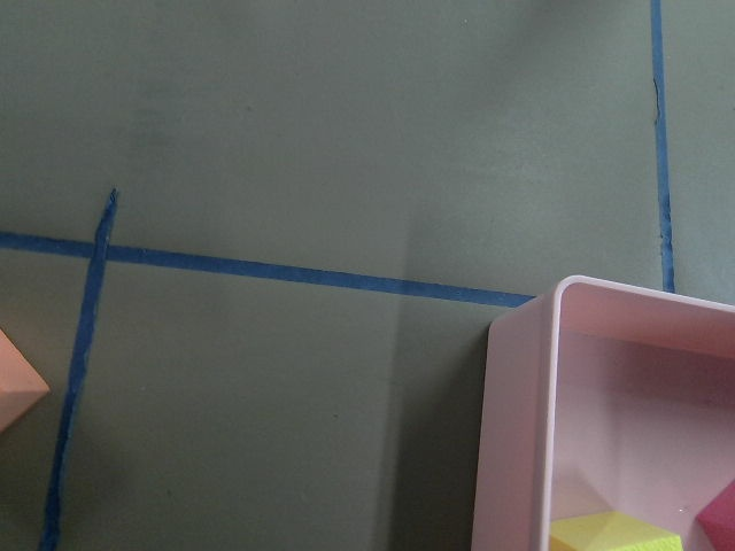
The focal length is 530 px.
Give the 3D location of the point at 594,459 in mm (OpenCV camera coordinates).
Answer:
(155, 124, 366)

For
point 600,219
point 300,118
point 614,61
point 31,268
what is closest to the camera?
point 31,268

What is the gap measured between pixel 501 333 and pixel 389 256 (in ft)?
0.294

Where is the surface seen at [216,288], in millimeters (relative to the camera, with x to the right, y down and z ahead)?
(-96, 6, 340)

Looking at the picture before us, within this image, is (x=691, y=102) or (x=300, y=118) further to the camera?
(x=691, y=102)

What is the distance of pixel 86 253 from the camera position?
329mm

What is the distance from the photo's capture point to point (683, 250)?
41.4 cm

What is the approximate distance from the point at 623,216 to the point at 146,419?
36.4 centimetres

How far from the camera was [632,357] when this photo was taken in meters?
0.386

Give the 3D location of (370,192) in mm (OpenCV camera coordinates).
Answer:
(2, -60, 372)

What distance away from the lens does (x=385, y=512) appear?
33.4 centimetres

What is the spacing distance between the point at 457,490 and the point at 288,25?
341 millimetres

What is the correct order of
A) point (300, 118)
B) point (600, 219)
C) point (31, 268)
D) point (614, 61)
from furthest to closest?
point (614, 61) → point (600, 219) → point (300, 118) → point (31, 268)

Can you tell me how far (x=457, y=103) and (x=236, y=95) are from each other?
0.161m

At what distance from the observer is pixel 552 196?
401mm

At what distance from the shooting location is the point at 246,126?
36.3 centimetres

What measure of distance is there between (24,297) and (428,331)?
25.1cm

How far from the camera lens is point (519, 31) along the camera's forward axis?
16.60 inches

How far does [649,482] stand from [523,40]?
342 mm

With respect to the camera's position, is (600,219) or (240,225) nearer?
(240,225)

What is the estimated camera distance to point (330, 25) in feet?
1.281

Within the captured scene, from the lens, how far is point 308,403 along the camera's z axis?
1.108ft

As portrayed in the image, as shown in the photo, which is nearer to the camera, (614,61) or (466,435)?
(466,435)
